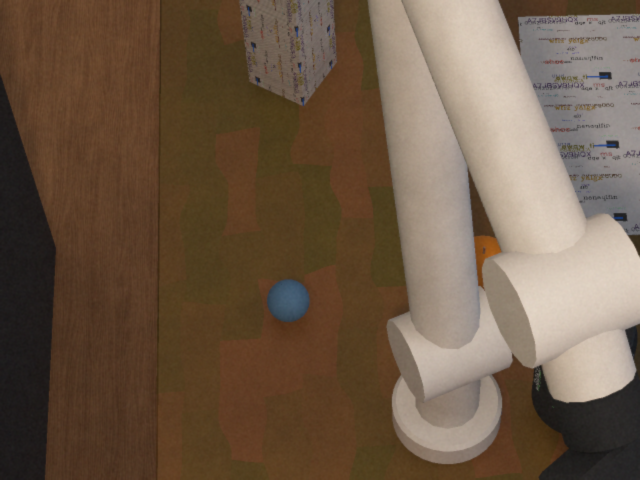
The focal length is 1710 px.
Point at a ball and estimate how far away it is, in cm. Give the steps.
Position in the image: (288, 300)
Edges: (267, 300), (309, 300)
Size in pixels = 309 − 267 = 42 px
Actual size ≈ 4.2 cm
Depth = focal length × actual size / size in pixels = 1710 × 4.2 / 42 = 171.0 cm
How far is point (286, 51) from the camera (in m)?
1.810
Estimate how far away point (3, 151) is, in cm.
246.1
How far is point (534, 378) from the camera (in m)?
1.625
